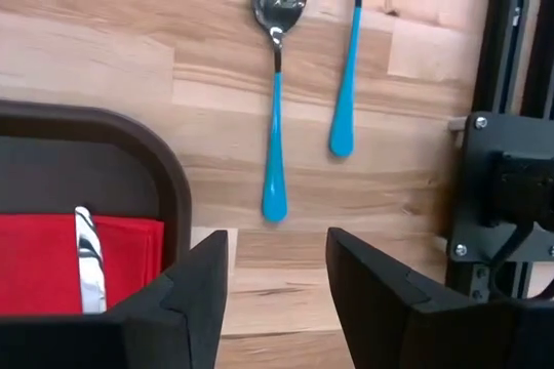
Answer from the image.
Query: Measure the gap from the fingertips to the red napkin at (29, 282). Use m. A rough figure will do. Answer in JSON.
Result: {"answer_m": 0.19}
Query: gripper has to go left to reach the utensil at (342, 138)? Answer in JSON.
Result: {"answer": false}
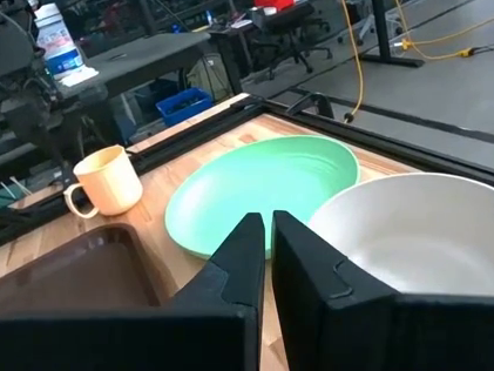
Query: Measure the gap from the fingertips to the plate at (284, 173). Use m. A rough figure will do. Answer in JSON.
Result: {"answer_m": 0.43}
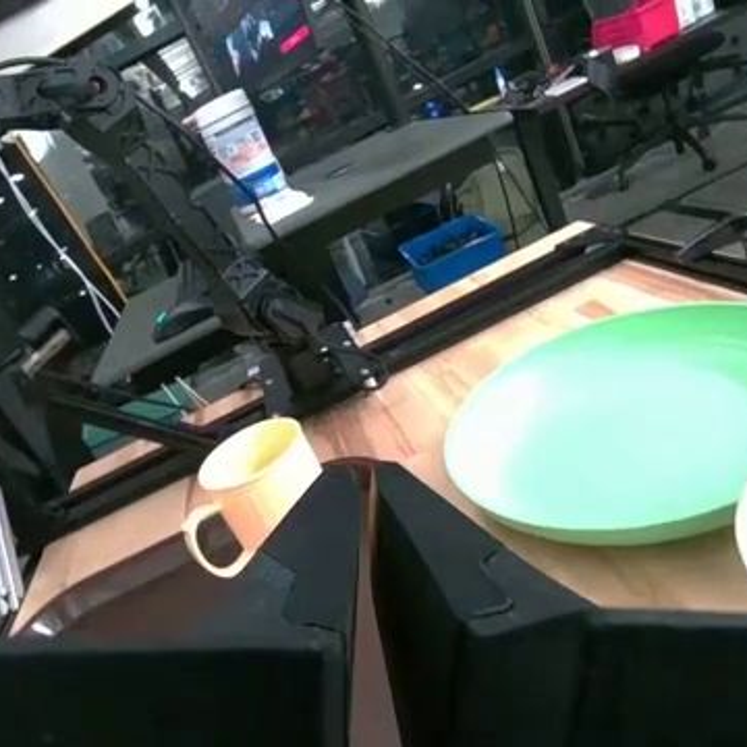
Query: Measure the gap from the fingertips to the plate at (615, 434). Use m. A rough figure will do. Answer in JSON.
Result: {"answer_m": 0.42}
